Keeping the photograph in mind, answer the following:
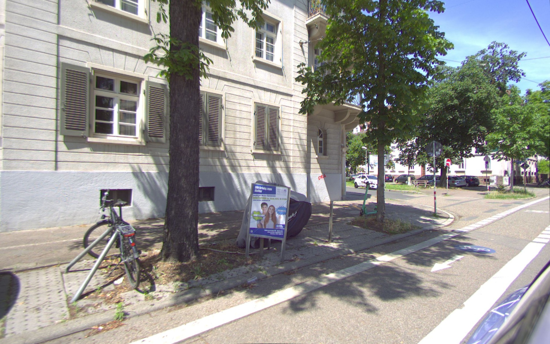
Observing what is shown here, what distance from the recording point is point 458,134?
28.4m

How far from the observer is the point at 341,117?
44.8ft

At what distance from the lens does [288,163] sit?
457 inches

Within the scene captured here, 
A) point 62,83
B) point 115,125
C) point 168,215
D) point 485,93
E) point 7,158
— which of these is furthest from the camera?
point 485,93

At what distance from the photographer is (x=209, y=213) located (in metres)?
8.75

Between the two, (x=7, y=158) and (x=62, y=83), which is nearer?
(x=7, y=158)

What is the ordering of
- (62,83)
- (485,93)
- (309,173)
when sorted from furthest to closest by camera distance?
(485,93) → (309,173) → (62,83)

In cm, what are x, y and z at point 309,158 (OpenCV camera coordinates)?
(173, -43, 1279)

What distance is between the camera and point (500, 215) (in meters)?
10.6

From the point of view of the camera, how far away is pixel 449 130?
2807 centimetres

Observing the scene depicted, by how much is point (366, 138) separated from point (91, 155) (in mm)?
7685

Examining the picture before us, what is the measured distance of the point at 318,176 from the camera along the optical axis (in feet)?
43.2

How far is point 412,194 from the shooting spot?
2077 cm

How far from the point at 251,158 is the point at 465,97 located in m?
24.7

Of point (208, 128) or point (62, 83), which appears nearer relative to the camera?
point (62, 83)

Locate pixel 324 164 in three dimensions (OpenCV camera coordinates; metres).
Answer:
(2.49, -0.20, 13.44)

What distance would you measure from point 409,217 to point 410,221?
1212 millimetres

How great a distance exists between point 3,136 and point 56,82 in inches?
62.2

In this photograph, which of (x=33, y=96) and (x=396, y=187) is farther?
(x=396, y=187)

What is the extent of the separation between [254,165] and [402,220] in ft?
17.2

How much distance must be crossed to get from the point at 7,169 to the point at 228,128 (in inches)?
225

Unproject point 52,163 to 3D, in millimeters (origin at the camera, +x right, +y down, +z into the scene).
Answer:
(-5125, -126, 6672)

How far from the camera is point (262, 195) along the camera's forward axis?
4.92m
